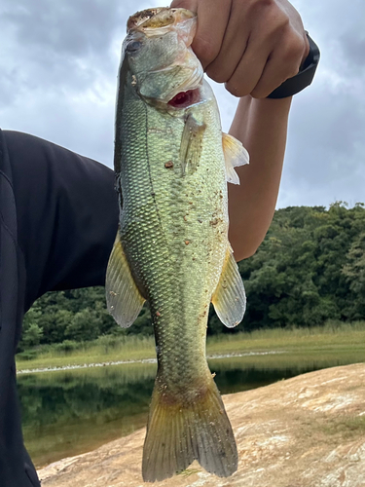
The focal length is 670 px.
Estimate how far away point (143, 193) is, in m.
0.557
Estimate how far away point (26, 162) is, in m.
0.630
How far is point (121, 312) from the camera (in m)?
0.537
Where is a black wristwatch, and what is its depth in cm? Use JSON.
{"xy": [301, 76], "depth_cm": 58.7}
